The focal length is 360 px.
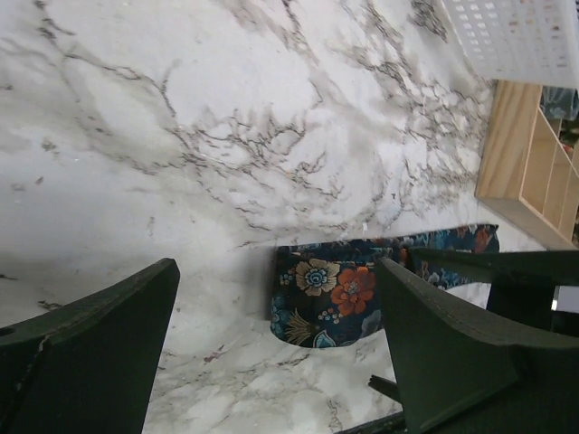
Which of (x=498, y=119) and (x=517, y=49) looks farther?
(x=498, y=119)

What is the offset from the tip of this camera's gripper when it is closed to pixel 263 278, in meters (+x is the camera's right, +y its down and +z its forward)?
(-0.012, 0.017, 0.077)

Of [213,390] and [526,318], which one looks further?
[526,318]

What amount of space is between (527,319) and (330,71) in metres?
0.21

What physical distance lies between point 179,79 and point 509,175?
0.39m

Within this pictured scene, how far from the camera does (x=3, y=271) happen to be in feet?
0.45

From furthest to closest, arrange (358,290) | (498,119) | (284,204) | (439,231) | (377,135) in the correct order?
(498,119), (439,231), (377,135), (284,204), (358,290)

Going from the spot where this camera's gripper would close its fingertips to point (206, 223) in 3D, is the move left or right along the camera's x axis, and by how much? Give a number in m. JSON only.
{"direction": "left", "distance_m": 0.040}

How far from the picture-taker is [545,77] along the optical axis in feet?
1.06

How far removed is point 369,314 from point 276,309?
56 millimetres

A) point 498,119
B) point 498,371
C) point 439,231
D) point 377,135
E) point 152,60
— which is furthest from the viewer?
point 498,119

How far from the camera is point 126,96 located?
16.0 centimetres

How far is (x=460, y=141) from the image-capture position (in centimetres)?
39.0

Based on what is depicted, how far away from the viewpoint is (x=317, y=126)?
0.794 ft

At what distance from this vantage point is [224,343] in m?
0.21

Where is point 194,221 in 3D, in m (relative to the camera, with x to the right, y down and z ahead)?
(-0.052, 0.000, 0.190)

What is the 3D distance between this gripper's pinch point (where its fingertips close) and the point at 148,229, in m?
0.07

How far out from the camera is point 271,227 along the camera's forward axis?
0.742 feet

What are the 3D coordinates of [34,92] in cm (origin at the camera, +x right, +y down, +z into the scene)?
(-10.1, -5.1, 13.8)

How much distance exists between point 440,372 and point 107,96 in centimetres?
16.4

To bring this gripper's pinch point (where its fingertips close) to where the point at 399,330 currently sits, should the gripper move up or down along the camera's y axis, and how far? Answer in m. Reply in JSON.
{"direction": "down", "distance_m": 0.018}

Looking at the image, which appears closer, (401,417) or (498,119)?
(401,417)

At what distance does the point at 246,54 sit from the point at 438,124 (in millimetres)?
231

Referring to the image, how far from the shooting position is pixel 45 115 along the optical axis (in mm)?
141

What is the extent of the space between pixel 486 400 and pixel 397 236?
0.27 meters

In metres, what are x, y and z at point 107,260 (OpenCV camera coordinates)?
(-0.086, 0.018, 0.163)

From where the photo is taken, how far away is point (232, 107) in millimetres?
197
